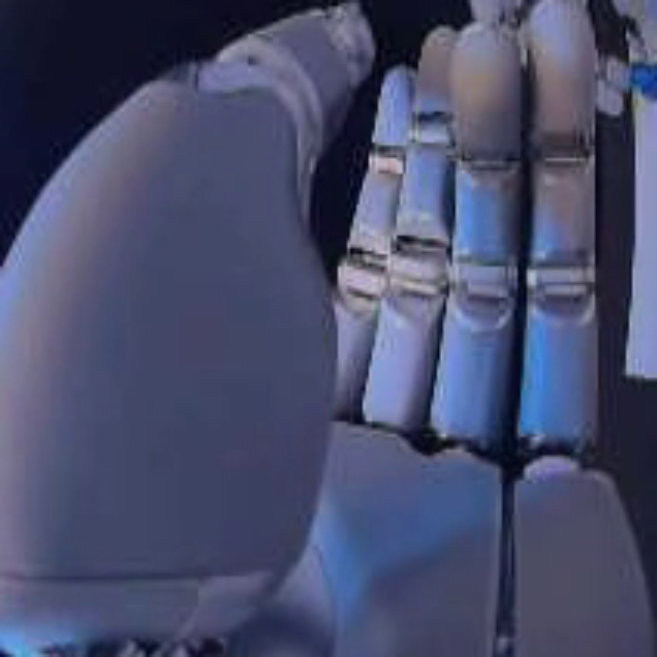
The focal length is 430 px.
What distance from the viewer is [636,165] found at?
10.09 inches

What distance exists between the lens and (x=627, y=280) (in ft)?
0.885

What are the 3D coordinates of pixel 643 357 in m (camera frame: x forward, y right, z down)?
(0.240, 0.205, 0.029)

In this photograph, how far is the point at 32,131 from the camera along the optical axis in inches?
30.07

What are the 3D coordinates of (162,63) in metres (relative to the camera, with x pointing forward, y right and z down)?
(0.729, -0.337, -0.419)

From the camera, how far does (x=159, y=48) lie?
73.4 centimetres

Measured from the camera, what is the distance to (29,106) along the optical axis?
0.768m

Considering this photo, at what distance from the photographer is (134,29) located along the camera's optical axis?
0.742 metres

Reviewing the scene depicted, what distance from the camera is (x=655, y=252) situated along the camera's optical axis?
0.234 m

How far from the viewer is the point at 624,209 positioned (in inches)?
10.92

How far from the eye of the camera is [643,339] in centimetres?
24.3
